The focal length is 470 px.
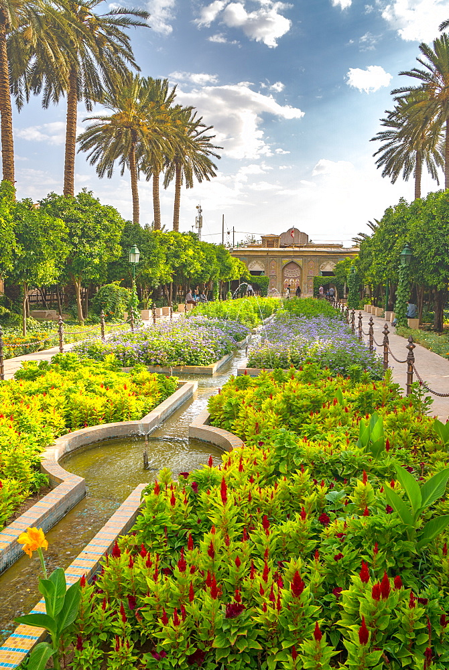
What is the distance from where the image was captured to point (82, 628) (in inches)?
85.8

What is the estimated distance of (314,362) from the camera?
7.44 meters

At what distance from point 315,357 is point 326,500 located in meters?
6.02

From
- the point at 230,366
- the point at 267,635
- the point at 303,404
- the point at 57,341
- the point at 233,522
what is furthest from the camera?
the point at 57,341

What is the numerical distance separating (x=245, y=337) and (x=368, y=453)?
1251 centimetres

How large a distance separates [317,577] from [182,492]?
45.0 inches

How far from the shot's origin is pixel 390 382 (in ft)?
20.7

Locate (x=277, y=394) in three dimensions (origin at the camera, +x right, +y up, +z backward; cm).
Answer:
(62, -71, -549)

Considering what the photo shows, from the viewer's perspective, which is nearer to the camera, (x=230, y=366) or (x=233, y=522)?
(x=233, y=522)

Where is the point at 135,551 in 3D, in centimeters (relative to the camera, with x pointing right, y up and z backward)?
(-53, -129, -279)

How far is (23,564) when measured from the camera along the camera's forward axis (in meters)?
3.36

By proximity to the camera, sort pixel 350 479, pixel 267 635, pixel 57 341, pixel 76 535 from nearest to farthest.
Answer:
1. pixel 267 635
2. pixel 350 479
3. pixel 76 535
4. pixel 57 341

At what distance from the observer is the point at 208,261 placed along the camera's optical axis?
31.7 metres

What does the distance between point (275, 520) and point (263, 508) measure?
4.2 inches

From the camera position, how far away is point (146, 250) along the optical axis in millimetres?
22594

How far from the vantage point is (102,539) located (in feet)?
10.8

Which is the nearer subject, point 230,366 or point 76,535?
point 76,535

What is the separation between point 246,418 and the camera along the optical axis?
5328mm

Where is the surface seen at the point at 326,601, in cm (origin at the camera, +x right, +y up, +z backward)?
(50, -130, -227)

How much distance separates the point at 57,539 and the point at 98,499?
2.36 ft

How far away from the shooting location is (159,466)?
5.18m

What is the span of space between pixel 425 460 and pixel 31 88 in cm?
2115

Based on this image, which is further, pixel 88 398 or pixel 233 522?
pixel 88 398
